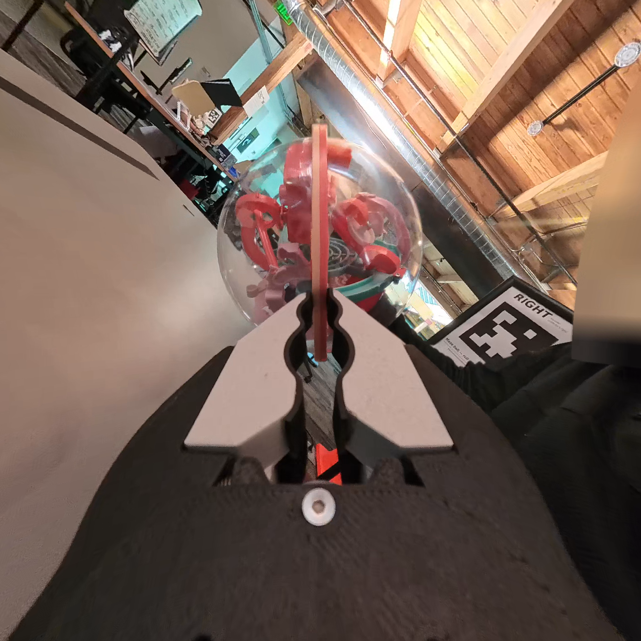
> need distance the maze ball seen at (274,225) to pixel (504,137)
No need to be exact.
438 centimeters
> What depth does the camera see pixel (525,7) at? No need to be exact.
222 centimeters
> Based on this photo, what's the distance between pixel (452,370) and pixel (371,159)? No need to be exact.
39 centimeters
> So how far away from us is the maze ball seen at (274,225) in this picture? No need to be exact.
16 centimeters
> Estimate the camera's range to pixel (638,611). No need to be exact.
15 centimeters
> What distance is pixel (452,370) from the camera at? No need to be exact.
45 centimeters
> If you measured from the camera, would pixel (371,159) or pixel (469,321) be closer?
Pixel (371,159)
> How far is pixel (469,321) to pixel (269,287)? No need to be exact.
75 centimeters
